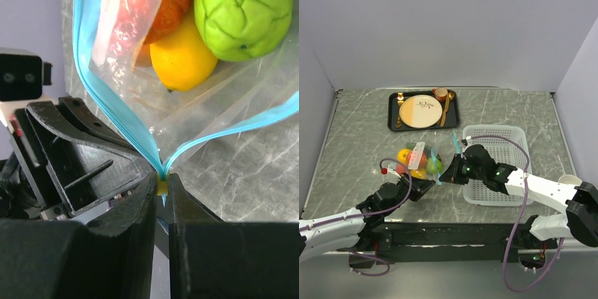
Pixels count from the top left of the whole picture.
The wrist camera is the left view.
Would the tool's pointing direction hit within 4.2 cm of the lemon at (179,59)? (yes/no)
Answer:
Yes.
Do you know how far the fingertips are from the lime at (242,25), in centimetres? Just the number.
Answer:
10.8
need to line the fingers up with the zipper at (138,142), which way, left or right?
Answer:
left
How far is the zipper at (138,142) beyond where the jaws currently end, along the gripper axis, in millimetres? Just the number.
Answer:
12
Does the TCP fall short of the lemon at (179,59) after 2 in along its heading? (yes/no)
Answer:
Yes.
